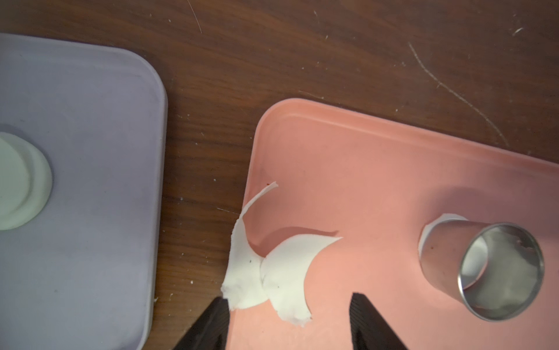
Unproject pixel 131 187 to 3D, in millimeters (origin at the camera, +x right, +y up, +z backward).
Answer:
(-115, 0, -152)

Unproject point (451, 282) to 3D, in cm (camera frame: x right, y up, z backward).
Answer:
(13.5, -7.0, -15.3)

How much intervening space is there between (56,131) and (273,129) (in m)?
0.165

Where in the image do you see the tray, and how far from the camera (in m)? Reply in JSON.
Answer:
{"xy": [362, 182], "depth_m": 0.177}

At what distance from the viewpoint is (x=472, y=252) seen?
18.4 cm

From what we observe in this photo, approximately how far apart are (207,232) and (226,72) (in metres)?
0.127

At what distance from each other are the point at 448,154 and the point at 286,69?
0.171m

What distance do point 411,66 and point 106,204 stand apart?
29.1 centimetres

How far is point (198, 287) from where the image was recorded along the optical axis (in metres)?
0.157

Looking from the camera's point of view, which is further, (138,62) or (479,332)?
(479,332)

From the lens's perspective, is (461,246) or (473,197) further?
(473,197)

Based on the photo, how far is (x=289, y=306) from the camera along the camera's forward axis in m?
0.160

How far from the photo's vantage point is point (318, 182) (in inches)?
6.76

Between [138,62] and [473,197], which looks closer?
[138,62]

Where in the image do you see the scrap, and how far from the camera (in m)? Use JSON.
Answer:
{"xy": [272, 272], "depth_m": 0.155}

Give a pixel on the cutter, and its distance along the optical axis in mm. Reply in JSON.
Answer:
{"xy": [442, 254], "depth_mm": 163}

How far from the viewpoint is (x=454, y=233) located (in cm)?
16.3

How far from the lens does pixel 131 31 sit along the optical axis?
0.159 meters

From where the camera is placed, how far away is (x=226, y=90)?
6.54 inches

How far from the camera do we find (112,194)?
5.92 inches
